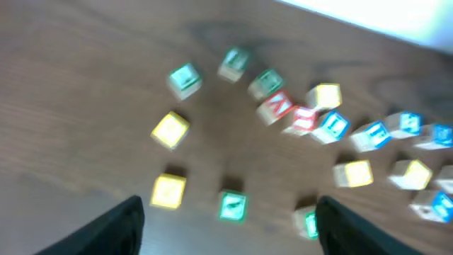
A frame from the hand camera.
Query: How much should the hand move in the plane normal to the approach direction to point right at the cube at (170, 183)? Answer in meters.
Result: 0.064 m left, 0.099 m down
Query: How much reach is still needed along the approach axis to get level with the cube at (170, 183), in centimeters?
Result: 13.4 cm
